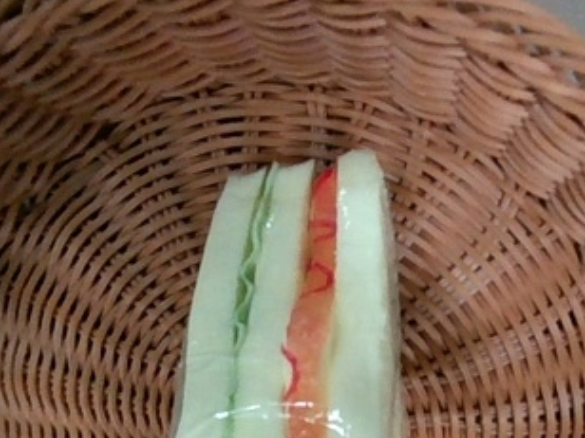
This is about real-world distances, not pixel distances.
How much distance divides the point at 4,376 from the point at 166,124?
0.10 m

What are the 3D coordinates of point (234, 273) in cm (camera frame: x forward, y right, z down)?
(19.1, -1.4, 1.4)

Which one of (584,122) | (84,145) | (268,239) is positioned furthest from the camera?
(84,145)

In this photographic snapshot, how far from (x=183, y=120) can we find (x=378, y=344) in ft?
0.34

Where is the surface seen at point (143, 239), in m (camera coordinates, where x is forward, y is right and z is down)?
(0.242, -0.047, 0.007)

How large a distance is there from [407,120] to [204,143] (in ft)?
0.21

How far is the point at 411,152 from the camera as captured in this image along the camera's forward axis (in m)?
0.22

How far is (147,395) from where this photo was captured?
0.830ft

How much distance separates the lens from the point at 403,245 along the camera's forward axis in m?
0.22

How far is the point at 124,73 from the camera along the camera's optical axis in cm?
22.0

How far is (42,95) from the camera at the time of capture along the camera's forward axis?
22.0cm

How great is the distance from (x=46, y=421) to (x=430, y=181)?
0.514ft

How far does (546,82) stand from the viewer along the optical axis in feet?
0.55

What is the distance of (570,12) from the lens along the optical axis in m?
0.22

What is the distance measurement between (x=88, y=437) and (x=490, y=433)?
0.450 ft

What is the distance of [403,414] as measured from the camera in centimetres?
20.9

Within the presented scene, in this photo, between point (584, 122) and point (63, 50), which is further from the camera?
point (63, 50)

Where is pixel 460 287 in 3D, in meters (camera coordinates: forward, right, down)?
(0.221, 0.052, 0.021)

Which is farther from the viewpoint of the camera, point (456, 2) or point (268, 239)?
point (268, 239)

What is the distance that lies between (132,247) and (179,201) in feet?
0.07

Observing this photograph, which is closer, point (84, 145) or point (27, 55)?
point (27, 55)

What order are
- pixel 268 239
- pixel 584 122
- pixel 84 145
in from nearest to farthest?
pixel 584 122
pixel 268 239
pixel 84 145

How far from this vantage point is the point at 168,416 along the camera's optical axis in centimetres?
25.1
